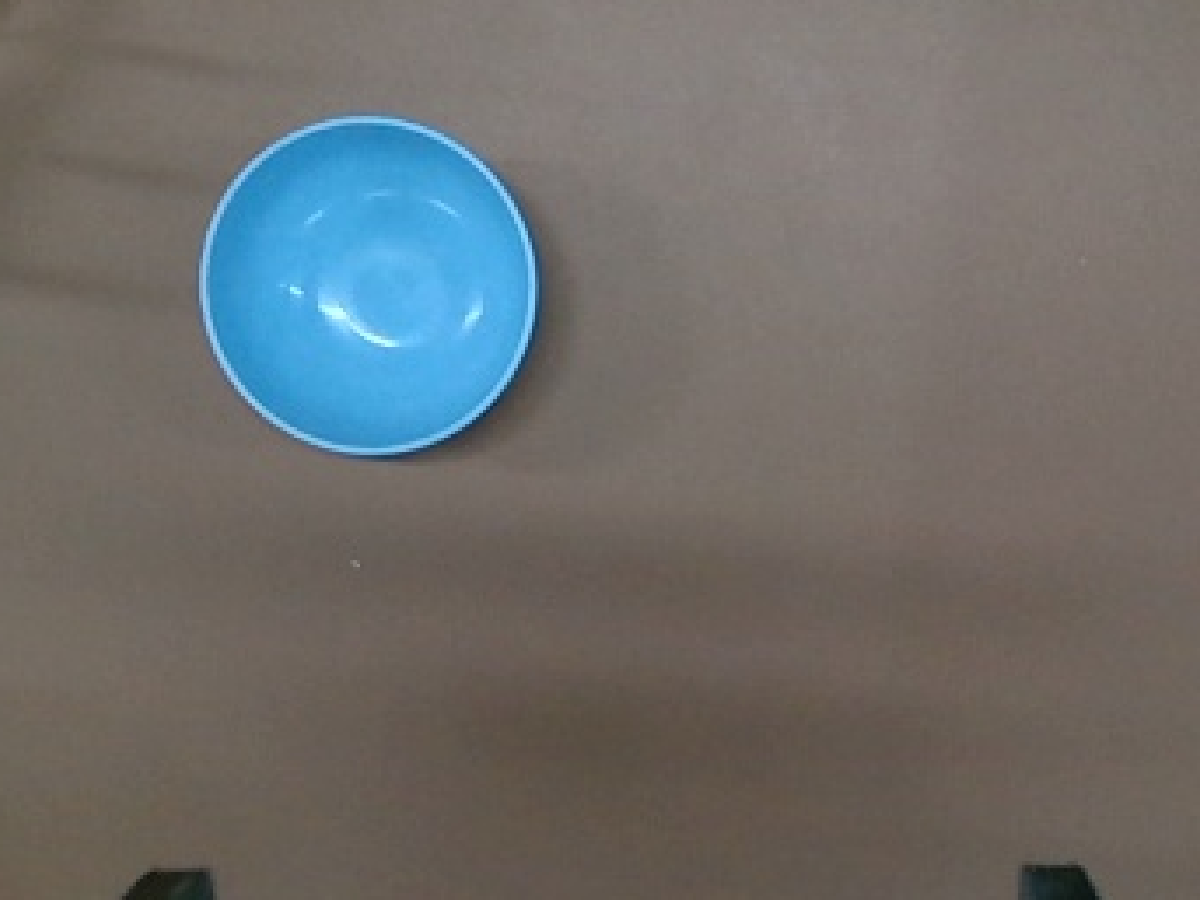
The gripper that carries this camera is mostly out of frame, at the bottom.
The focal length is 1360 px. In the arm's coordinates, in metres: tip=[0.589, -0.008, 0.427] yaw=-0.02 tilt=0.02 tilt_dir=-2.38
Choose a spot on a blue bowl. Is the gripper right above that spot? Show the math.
Blue bowl: at (365, 271)
Where the gripper would land: (701, 423)
Error right in the picture ≈ -0.140 m
Error up in the picture ≈ 0.068 m
Picture right, in the arm's axes = (cos(yaw), sin(yaw)) = (cos(-0.02), sin(-0.02)) = (1.000, -0.020)
Picture up, in the arm's axes = (-sin(yaw), cos(yaw)) = (0.020, 1.000)
Move = error right × picture right + error up × picture up = -0.140 × (1.000, -0.020) + 0.068 × (0.020, 1.000) = (-0.139, 0.071) m
New position = tip + move = (0.589, -0.008) + (-0.139, 0.071) = (0.450, 0.063) m
Length of the move = √((-0.139)² + 0.071²) = 0.156 m
Lined up (within 0.02 m)? 0.156 ≥ 0.02, so no
